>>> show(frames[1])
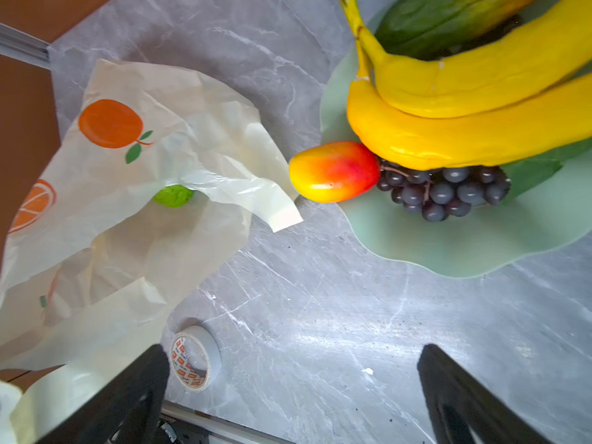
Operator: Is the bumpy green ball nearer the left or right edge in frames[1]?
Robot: left
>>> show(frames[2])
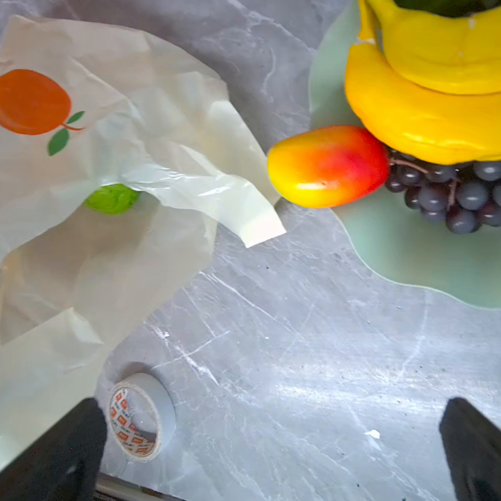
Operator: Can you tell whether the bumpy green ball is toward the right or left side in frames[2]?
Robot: left
